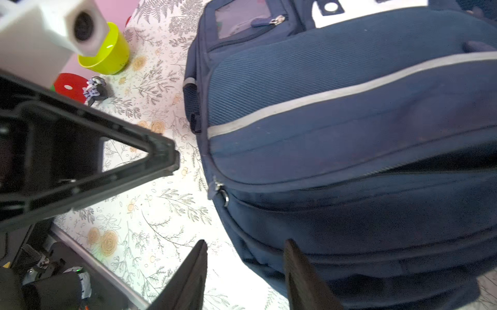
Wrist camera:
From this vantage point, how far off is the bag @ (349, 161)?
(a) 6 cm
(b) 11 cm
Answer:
b
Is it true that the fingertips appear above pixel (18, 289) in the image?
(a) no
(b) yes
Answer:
b
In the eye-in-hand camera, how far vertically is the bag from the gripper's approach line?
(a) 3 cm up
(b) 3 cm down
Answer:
a
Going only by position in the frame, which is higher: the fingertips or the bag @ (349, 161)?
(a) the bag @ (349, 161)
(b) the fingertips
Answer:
a
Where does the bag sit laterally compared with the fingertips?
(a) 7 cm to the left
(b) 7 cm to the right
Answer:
b
